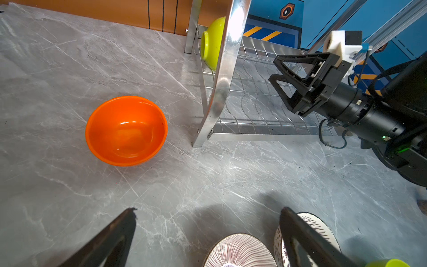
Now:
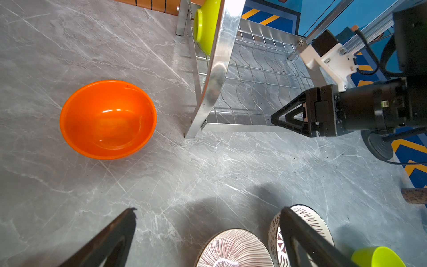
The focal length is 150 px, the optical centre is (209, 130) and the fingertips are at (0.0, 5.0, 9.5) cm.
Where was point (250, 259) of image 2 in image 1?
[256, 265]
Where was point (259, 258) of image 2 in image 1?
[264, 264]
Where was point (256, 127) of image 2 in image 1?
[260, 136]
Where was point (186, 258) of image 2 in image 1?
[193, 262]
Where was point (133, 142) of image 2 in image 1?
[146, 151]
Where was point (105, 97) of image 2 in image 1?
[123, 110]
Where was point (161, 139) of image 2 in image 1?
[170, 148]
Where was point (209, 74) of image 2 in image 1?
[215, 88]
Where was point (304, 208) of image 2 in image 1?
[310, 216]
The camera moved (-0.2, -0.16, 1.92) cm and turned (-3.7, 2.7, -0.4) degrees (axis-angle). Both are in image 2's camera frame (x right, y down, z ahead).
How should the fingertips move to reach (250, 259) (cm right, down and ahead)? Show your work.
In image 1: (256, 265)
Lens distortion: small
Corrected for the turn = (256, 265) rotated by (3.7, -2.7, 0.4) degrees = (245, 247)
Parallax in y = 247 - 259 = -12 px
Pixels from centre = 247 - 130 = 117 px
Depth = (focal length * move down - pixels from centre * move ahead) / parallax = (150 * (-0.16) - 117 * 1.92) / (-12) = (-24 - 224.64) / (-12) = -248.64 / (-12) = 20.7 cm
Right of the camera: about 5.9 cm
Down from the camera: about 16.6 cm
Offset = (right, down, depth) - fingertips = (5.9, 16.6, 20.7) - (0.0, 5.0, 9.5) = (5.9, 11.6, 11.2) cm
Is that point where the fingertips would close? no
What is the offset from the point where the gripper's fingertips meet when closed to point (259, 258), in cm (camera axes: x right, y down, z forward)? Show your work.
In image 1: (264, 264)
Lens distortion: small
Corrected for the turn = (264, 264) rotated by (3.7, -2.7, 0.4) degrees = (253, 246)
Parallax in y = 246 - 258 = -12 px
Pixels from centre = 246 - 130 = 116 px
Depth = (focal length * move down - pixels from centre * move ahead) / parallax = (150 * (-0.16) - 116 * 1.92) / (-12) = (-24 - 222.72) / (-12) = -246.72 / (-12) = 20.6 cm
Right of the camera: about 7.0 cm
Down from the camera: about 16.5 cm
Offset = (right, down, depth) - fingertips = (7.0, 16.5, 20.6) - (0.0, 5.0, 9.5) = (7.0, 11.5, 11.1) cm
Is that point where the fingertips would close? no
